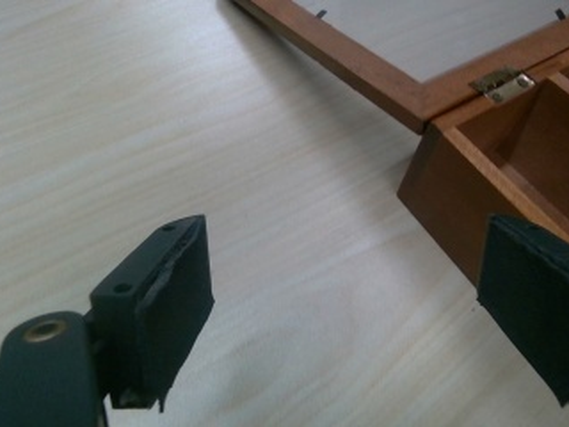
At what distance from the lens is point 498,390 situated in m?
0.143

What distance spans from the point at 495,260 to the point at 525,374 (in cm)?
9.0

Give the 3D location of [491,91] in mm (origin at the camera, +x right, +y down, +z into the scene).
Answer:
(86, -51, 154)

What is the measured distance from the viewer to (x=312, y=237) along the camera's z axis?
0.175m

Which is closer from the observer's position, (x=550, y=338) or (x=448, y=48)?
(x=550, y=338)

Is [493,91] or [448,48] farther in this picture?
[448,48]

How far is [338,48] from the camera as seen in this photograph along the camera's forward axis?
0.187 metres

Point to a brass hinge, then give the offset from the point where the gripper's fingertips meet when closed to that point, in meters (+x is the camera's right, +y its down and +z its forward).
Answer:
(500, 84), offset (0.075, -0.062, 0.044)

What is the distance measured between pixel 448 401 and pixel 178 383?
0.334 feet

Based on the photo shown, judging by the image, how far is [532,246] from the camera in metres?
0.075

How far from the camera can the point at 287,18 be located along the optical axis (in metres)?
0.211

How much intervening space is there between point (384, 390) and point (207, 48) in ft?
0.692

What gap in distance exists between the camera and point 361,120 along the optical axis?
21.1 cm

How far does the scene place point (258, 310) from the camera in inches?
6.26

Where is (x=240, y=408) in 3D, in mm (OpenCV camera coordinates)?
(-16, 71, 142)

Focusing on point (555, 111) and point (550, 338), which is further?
point (555, 111)

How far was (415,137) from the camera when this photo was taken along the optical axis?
205 millimetres
